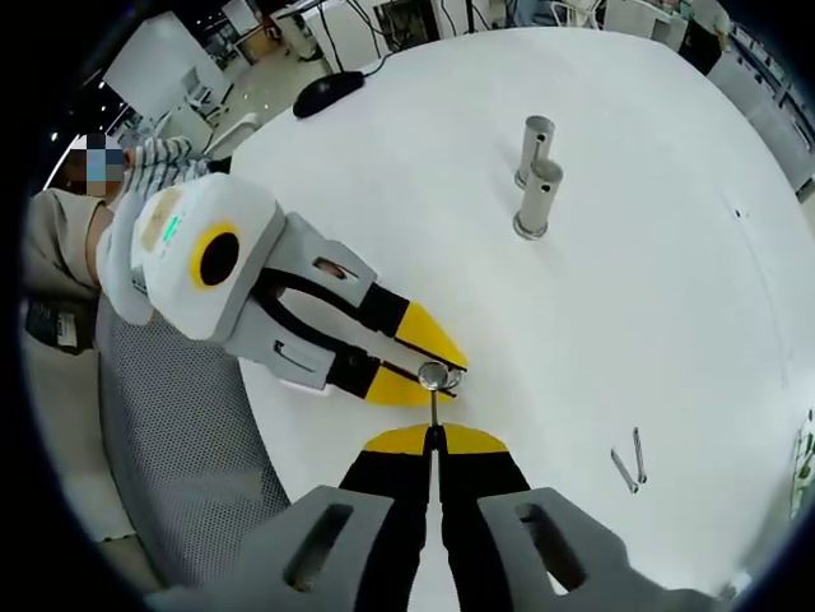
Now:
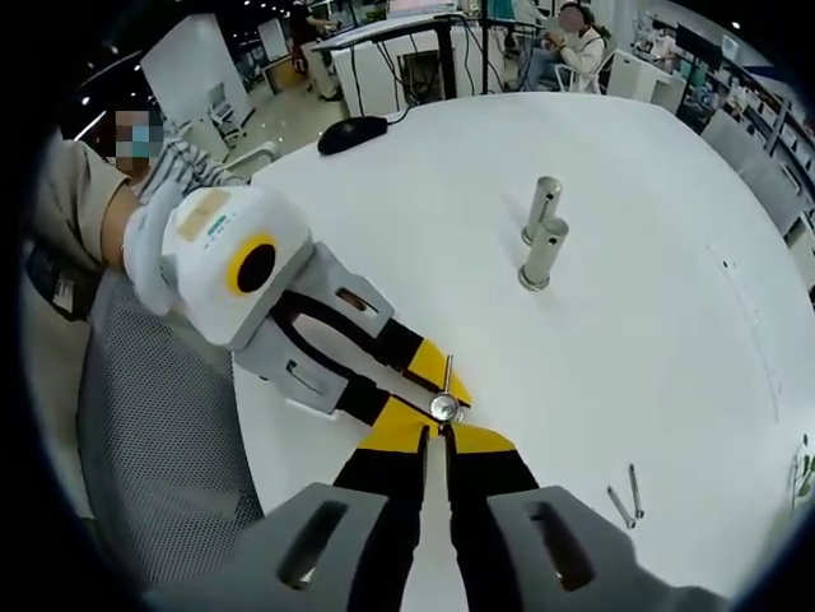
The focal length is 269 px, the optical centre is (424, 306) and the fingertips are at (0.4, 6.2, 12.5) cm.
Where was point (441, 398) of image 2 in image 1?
[430, 367]
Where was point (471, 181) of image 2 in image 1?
[457, 124]
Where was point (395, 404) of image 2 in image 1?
[385, 373]
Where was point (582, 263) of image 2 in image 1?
[580, 207]
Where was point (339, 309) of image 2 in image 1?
[318, 280]
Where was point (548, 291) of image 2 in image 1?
[545, 240]
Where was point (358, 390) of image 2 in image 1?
[345, 364]
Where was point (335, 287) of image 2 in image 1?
[312, 257]
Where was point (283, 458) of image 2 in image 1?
[296, 436]
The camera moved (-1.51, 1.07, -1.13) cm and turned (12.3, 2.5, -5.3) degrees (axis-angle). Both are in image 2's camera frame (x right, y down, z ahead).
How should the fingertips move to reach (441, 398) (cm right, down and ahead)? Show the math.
Match in image 1: (430, 367)
Lens distortion: small
With the camera's turn undone = (430, 367) rotated by (-12.3, -2.5, 5.3) degrees = (409, 432)
Disparity in y = 432 - 398 = 34 px
Pixels from centre = 432 - 306 = 126 px
Depth = (focal length * move down - pixels from centre * move ahead) / disparity = (269 * 1.07 - 126 * (-1.13)) / 34 = (287.83 - (-142.38)) / 34 = 430.21 / 34 = 12.7 cm
Right of the camera: about 0.8 cm
Down from the camera: about 4.5 cm
From the fingertips = (right, down, depth) - fingertips = (0.8, 4.5, 12.7) - (0.4, 6.2, 12.5) = (0.4, -1.7, 0.2) cm
Between the fingers? maybe
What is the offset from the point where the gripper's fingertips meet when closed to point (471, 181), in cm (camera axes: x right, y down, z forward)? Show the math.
Match in image 1: (457, 124)
Lens distortion: too large to triangulate
Depth by eye: about 26.7 cm
Right of the camera: about 5.1 cm
Down from the camera: about -13.6 cm
From the fingertips = (right, down, depth) - fingertips = (5.1, -13.6, 26.7) - (0.4, 6.2, 12.5) = (4.7, -19.8, 14.2) cm
Between the fingers? no
